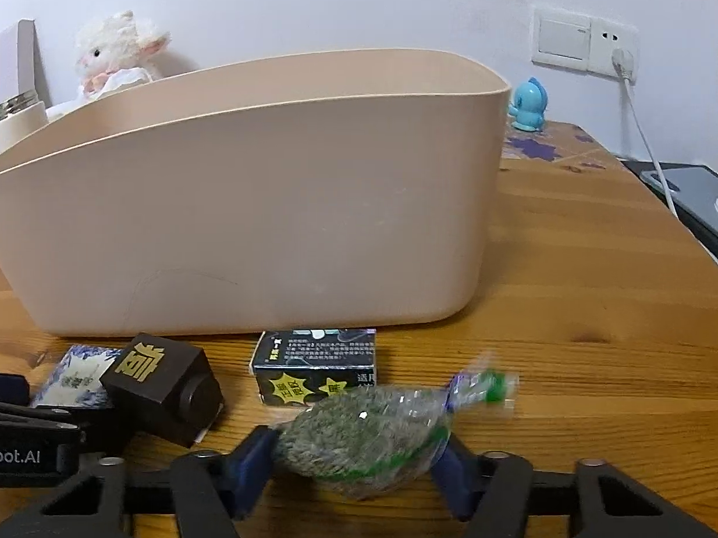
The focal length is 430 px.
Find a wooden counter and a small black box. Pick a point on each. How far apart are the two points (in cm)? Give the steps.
Wooden counter: at (618, 369), depth ≈ 18.8 cm
Small black box: at (319, 369), depth ≈ 17.0 cm
Gap in the image plane ≈ 14.6 cm
Depth gap = 18.8 - 17.0 = 1.8 cm
Total distance = sqrt(gap in the image plane^2 + depth gap^2) = sqrt(14.6^2 + 1.8^2) = 14.7 cm
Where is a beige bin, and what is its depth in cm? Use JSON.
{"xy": [240, 206], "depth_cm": 15.7}
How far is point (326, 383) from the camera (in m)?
0.175
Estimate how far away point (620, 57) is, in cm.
43.4
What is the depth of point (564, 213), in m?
0.311
